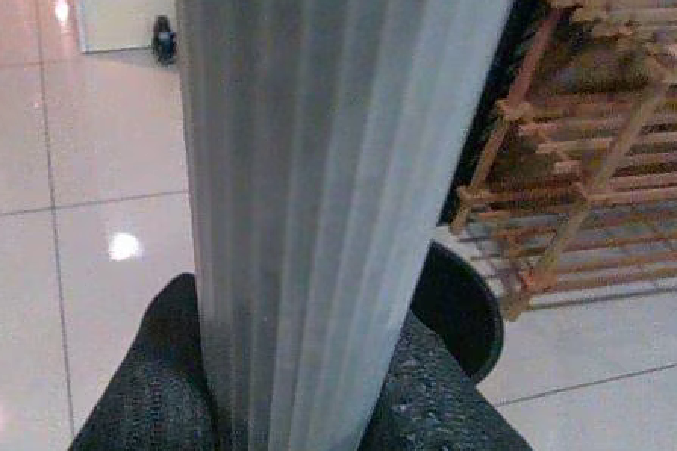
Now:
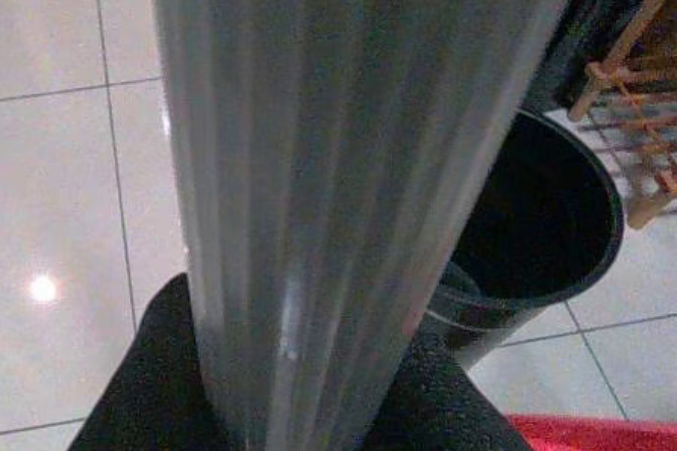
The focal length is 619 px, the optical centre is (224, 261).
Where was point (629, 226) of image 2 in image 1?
[506, 319]
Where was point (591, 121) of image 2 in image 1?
[469, 234]
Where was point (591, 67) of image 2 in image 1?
[460, 190]
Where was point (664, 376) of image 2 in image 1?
[542, 447]
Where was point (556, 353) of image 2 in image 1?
hidden
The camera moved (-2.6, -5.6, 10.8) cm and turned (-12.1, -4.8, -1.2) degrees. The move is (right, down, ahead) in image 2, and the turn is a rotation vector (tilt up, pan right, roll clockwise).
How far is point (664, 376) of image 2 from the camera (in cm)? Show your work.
Match in image 1: (542, 447)
Lens distortion: small
Corrected for the turn = (542, 447) rotated by (12.1, 4.8, 1.2) degrees = (593, 323)
Disparity in x = 593 - 664 = -71 px
Pixels from centre = 593 - 224 = 369 px
Depth = (focal length * move right - pixels from centre * move ahead) / disparity = (619 * (-2.6) - 369 * 10.8) / (-71) = (-1609.4 - 3985.2) / (-71) = -5594.6 / (-71) = 78.8 cm
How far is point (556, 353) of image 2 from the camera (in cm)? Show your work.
Match in image 1: hidden, so can't triangulate
Estimated depth: about 80.4 cm
